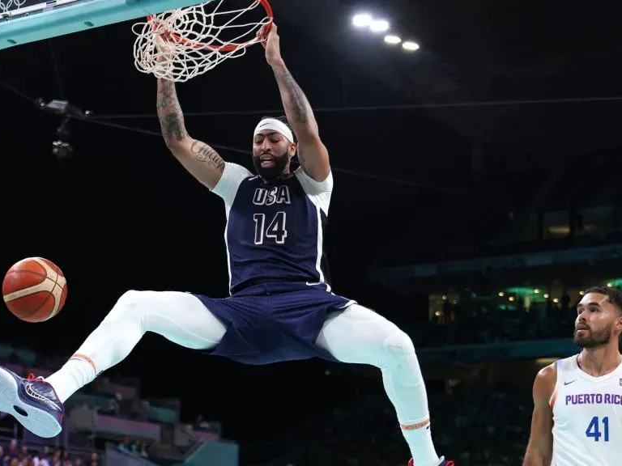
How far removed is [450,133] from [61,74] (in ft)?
39.5

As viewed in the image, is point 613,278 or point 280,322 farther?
point 613,278

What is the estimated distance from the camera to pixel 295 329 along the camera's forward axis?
16.3 ft

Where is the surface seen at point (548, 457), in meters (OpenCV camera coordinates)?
(1.38, 1.31, 5.87)

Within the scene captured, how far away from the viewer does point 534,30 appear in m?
19.8

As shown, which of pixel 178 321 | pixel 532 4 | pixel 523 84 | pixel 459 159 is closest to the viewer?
pixel 178 321

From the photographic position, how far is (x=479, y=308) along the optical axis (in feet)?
91.7

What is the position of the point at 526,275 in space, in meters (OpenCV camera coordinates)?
(5.93, 1.17, 27.70)

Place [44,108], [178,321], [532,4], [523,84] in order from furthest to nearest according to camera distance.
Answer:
1. [523,84]
2. [532,4]
3. [44,108]
4. [178,321]

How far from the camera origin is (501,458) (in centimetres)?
2170

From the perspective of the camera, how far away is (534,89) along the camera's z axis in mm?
23670

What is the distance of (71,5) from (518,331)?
21.9m

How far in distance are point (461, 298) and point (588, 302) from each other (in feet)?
75.2

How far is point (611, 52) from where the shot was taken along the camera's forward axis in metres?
22.8

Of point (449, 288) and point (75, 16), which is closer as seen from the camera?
point (75, 16)

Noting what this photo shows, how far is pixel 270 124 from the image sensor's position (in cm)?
541

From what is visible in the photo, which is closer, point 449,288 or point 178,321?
point 178,321

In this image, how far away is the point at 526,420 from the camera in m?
23.3

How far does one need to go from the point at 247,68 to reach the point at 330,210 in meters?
9.00

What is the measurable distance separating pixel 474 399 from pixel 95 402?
373 inches

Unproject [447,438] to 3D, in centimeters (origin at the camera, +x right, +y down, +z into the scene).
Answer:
(320, 482, 2359)

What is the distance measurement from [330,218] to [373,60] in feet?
25.2

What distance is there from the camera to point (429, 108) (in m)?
23.0
